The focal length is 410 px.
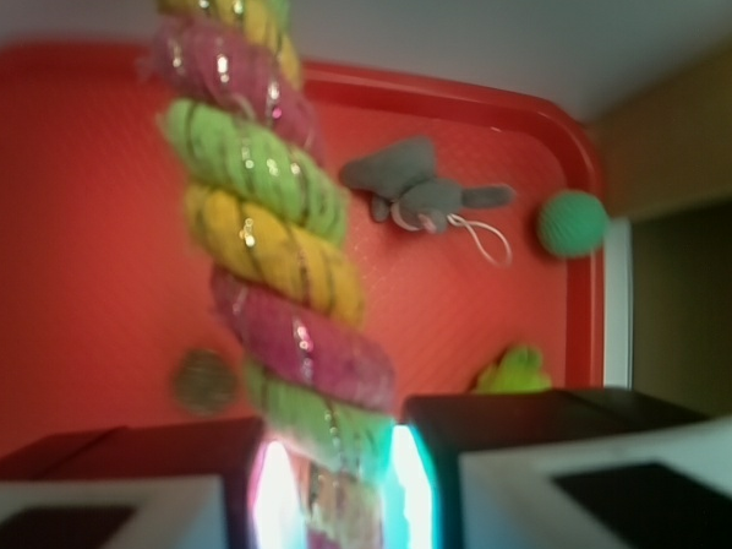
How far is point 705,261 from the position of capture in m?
0.237

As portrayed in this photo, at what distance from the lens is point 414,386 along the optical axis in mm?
246

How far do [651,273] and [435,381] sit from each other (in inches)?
6.59

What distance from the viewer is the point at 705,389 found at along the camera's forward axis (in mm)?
232

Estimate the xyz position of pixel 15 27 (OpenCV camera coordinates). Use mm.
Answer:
(-185, -133, 183)

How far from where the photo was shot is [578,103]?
0.855ft

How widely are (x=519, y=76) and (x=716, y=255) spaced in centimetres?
15.7

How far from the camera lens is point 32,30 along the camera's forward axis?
0.187 m

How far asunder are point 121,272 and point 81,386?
0.068 metres

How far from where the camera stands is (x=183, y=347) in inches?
8.63

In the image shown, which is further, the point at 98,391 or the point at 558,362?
the point at 558,362

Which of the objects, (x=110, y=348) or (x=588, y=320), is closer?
(x=110, y=348)

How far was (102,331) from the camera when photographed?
0.210 metres

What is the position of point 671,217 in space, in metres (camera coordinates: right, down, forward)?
(0.199, -0.037, 0.261)

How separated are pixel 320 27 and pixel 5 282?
0.219 metres

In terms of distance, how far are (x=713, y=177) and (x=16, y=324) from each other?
38.1 cm

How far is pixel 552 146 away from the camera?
26.9cm

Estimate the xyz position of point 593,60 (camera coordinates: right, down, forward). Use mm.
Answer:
(126, -119, 222)

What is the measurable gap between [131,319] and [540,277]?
9.87 inches

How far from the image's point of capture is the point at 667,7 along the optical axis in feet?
0.587
